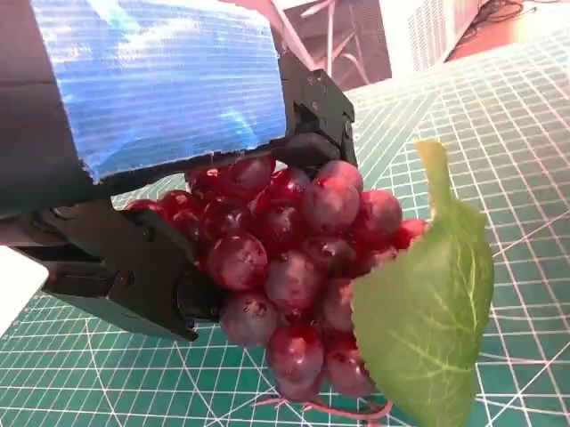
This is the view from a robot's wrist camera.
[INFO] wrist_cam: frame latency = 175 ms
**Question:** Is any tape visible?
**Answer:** Yes, there is tape on the gripper.

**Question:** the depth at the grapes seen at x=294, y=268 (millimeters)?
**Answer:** 109

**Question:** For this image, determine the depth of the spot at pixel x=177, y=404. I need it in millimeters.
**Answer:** 144

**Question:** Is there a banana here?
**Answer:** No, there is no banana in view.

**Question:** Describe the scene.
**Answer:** A black gripper with blue tape on it is at a bunch of red grapes with a green leaf beside it. The grapes are over a green mat marked with white grid lines.

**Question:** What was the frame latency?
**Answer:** The frame latency was 175 ms.

